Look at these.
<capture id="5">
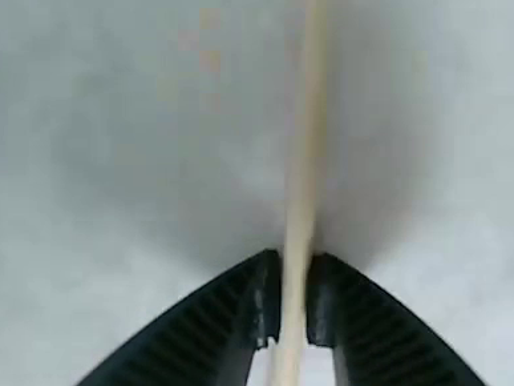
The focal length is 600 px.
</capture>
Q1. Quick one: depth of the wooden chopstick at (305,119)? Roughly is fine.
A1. 13cm

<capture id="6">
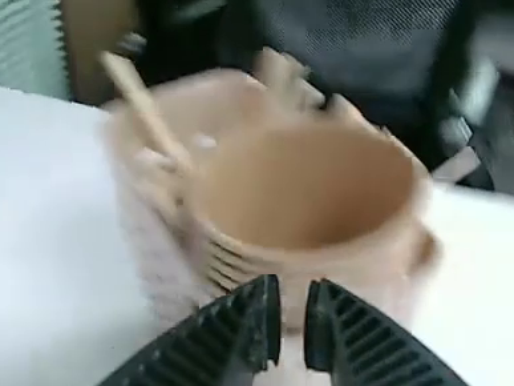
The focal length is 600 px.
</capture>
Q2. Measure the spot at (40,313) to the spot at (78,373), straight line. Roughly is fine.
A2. 6cm

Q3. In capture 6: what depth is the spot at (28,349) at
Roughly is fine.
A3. 37cm

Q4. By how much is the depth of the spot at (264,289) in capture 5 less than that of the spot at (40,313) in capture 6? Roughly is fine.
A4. 26cm

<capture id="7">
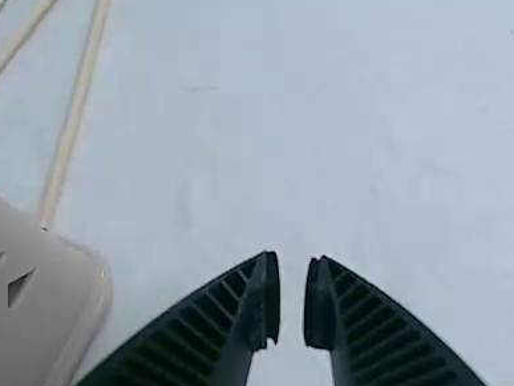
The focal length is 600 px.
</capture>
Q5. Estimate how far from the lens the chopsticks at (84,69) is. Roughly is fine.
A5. 28cm

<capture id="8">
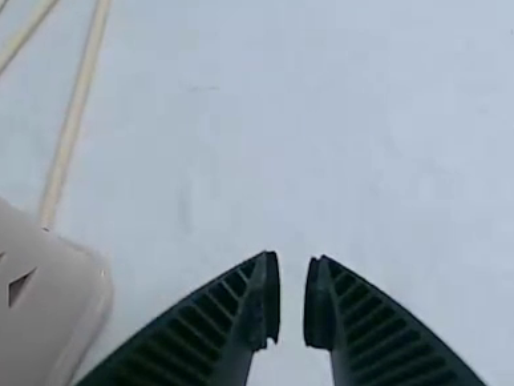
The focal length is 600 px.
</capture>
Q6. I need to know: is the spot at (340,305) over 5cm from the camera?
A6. yep

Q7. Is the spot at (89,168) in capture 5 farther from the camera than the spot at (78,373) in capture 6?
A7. nope

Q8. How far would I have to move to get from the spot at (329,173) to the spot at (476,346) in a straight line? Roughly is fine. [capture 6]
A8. 19cm

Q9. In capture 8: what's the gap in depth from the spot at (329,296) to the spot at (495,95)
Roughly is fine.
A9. 12cm

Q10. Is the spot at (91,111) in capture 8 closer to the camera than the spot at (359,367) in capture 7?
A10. nope

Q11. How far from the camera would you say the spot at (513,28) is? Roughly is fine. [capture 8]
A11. 25cm

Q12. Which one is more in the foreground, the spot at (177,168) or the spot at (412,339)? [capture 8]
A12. the spot at (412,339)

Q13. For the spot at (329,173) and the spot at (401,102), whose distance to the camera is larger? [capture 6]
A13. the spot at (401,102)

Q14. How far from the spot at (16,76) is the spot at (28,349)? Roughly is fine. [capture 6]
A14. 79cm

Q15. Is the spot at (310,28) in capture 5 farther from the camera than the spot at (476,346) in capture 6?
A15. nope

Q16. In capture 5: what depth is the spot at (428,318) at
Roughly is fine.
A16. 15cm

